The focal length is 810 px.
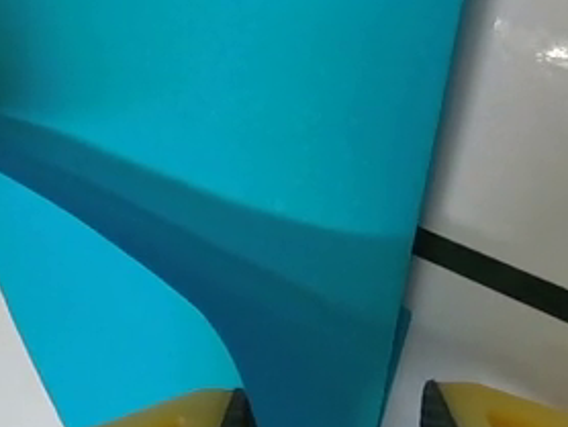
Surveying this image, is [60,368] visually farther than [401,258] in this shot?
Yes

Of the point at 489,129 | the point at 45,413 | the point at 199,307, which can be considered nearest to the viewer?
the point at 489,129

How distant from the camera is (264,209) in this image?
0.114 metres

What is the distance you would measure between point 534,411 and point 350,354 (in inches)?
1.41

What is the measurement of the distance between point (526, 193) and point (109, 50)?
0.218 ft

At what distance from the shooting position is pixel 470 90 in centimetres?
10.2

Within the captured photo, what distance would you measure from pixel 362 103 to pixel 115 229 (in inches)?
1.79

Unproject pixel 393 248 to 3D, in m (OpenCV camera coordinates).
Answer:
(0.015, 0.004, 0.108)

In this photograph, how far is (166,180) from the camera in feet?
0.404

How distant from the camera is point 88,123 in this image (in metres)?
0.129

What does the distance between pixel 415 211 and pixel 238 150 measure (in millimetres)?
27

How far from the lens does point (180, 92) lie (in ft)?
0.390

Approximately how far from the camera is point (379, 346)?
0.367 feet

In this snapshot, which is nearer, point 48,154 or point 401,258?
point 401,258

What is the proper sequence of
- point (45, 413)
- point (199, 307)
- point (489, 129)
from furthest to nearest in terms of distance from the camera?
point (45, 413) > point (199, 307) > point (489, 129)

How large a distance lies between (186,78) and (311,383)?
0.047 m

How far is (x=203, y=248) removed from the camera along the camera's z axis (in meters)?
0.121

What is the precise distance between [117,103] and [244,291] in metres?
0.035

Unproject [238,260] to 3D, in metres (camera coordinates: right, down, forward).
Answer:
(-0.007, 0.007, 0.118)

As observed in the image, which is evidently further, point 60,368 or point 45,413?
point 45,413

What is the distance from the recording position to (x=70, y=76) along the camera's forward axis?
5.10 inches

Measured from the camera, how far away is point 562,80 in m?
0.094

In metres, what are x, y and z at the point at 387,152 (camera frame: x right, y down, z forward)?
(0.014, -0.008, 0.107)
